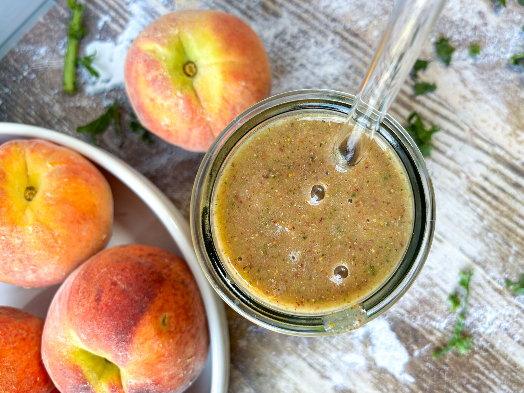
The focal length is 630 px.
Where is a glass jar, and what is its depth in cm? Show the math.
Position in the image: (347, 311)
Edges: (213, 142), (404, 293)
Size in the image = sqrt((404 - 213)**2 + (293 - 142)**2) = 243 px
True size ~ 10.1 cm
Distance from the camera = focal length * true size / size in the image = 630 * 10.1 / 243 = 26.2 cm
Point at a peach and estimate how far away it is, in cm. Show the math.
Position in the image: (195, 75)
Edges: (133, 108), (260, 40)
Size in the image = sqrt((260 - 133)**2 + (108 - 40)**2) = 144 px
True size ~ 6.4 cm
Distance from the camera = focal length * true size / size in the image = 630 * 6.4 / 144 = 28.0 cm
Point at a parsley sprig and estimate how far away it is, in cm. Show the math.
Position in the image: (459, 324)
Edges: (454, 347), (465, 273)
Size in the image = sqrt((465 - 454)**2 + (347 - 273)**2) = 75 px
True size ~ 3.7 cm
Distance from the camera = focal length * true size / size in the image = 630 * 3.7 / 75 = 31.1 cm
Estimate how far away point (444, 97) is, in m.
0.308
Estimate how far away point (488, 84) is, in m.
0.307
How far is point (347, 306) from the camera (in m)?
0.259
